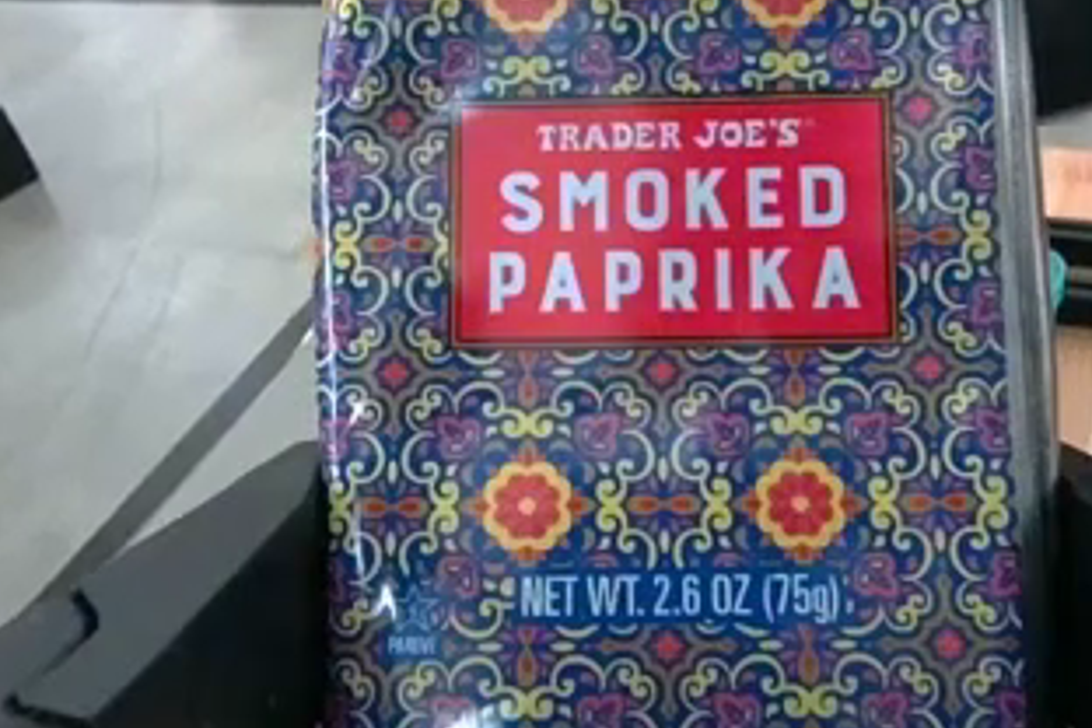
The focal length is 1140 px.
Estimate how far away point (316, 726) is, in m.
0.09
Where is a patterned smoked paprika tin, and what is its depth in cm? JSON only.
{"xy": [687, 421], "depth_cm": 9.0}
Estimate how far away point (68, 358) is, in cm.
234.1
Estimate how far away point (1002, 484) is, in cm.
8.8
